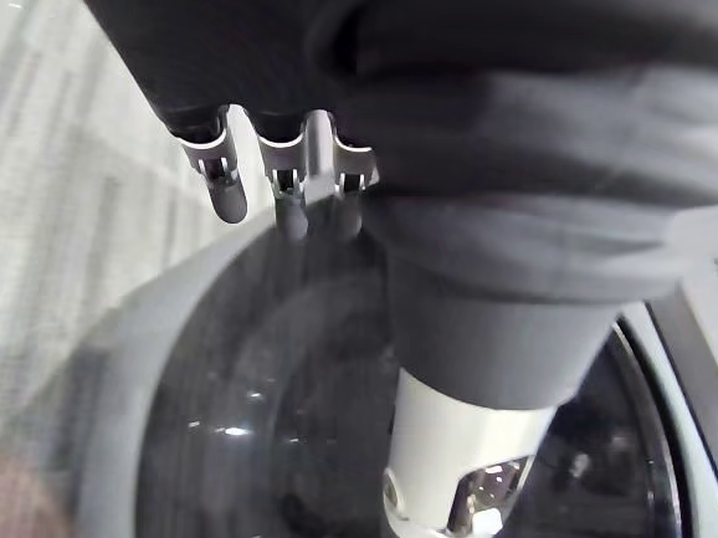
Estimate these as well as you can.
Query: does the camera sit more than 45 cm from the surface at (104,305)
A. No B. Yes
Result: B
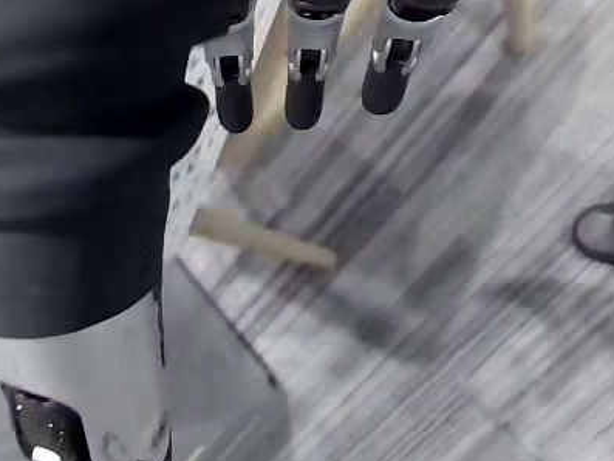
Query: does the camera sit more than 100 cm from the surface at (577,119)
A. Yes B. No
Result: B
